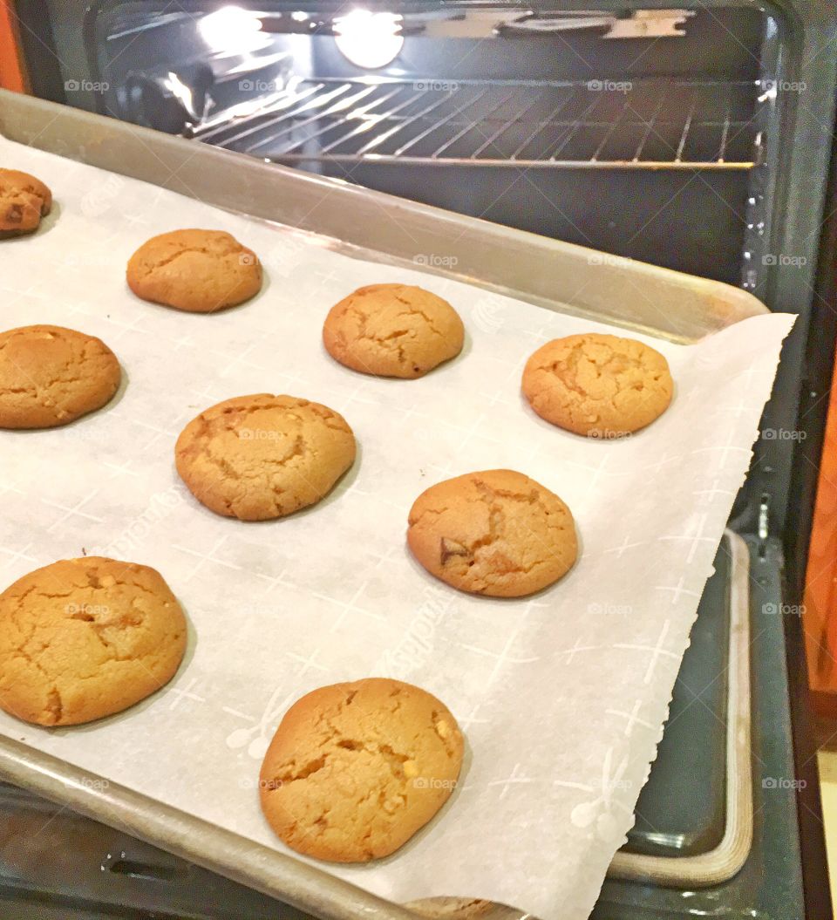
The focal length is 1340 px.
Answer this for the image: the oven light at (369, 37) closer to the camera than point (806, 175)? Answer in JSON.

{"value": false}

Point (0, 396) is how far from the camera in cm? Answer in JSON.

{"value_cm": 111}

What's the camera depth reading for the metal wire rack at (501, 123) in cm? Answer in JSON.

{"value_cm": 128}

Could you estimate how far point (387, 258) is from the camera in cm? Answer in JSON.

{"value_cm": 127}

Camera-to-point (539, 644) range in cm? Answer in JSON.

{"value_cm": 97}

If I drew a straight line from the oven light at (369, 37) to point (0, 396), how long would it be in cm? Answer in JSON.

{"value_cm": 49}

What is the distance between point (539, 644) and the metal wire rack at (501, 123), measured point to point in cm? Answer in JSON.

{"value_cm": 55}

